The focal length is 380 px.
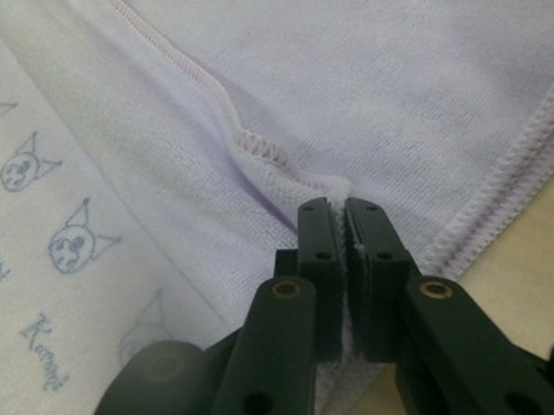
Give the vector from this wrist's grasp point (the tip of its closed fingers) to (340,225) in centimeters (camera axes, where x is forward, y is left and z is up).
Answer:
(0.1, -0.2, 0.1)

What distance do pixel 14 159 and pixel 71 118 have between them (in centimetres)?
3.6

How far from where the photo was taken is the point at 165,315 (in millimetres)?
132

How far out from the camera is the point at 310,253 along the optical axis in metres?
0.080

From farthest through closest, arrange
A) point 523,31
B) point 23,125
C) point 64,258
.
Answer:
point 23,125
point 64,258
point 523,31

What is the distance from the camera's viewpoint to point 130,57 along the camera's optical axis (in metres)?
0.193

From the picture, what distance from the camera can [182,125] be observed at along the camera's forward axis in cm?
16.9

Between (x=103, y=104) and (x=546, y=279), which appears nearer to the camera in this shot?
(x=546, y=279)

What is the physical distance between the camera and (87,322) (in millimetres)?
143

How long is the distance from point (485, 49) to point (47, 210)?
0.639ft

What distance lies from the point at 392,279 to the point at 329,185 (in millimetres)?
60

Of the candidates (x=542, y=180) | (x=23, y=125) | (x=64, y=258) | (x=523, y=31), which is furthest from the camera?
(x=23, y=125)

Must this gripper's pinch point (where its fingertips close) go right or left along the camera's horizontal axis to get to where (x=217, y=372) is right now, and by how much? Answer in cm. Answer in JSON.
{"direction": "left", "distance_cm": 2.6}

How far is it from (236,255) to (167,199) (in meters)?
0.045

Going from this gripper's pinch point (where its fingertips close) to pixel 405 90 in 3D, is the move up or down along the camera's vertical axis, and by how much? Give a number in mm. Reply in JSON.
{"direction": "up", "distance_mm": 52}

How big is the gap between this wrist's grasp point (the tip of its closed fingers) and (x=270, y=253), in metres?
0.022

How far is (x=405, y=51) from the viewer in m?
0.153

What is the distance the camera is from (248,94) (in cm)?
17.1

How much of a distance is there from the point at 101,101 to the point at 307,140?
10.5 centimetres

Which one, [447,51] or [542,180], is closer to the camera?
[542,180]

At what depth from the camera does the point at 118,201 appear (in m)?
0.167

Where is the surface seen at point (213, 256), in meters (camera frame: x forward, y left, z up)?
(0.130, 0.021, -0.017)

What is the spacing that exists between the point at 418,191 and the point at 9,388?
6.08 inches

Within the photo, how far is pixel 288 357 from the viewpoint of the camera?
0.177 ft

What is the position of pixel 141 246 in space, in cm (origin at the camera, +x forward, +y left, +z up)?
(15.1, 5.3, -1.5)

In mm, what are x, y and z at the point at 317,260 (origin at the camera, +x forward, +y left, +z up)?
(77, -9, -11)
